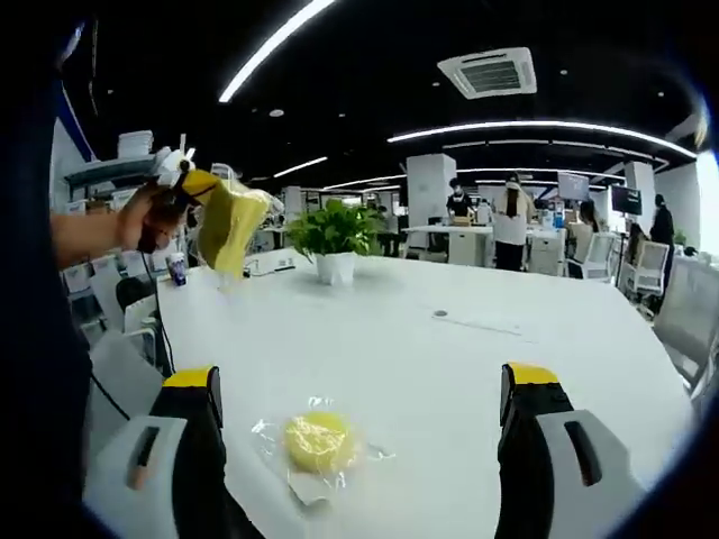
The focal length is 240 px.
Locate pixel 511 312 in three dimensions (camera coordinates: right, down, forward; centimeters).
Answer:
(41.3, 13.0, 54.7)

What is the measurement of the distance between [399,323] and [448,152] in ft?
18.912

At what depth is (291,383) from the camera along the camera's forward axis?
1.163 ft

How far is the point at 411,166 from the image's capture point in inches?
205.07

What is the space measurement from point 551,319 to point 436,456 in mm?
497

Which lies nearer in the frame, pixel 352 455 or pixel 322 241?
pixel 352 455

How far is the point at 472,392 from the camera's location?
11.78 inches

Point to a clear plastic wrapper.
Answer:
[337, 472]

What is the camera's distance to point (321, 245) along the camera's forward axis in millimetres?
852

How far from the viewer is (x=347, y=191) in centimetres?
565.8

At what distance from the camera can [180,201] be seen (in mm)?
231

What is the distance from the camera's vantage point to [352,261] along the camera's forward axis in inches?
35.88

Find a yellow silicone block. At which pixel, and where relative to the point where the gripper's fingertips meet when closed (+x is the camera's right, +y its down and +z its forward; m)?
(318,438), offset (-0.057, 0.131, 0.075)

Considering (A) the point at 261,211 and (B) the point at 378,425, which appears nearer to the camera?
(A) the point at 261,211

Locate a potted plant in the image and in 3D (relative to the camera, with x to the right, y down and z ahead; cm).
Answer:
[334,241], at (-9.7, -8.5, 84.3)

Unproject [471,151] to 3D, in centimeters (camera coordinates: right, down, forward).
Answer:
(271.0, -282.5, 488.9)

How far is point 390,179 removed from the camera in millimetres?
5558

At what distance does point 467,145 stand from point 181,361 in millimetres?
5541

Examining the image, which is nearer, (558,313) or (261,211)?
(261,211)

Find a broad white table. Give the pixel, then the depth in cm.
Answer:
[472,337], 46.0 cm

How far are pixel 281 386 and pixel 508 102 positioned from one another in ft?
12.900
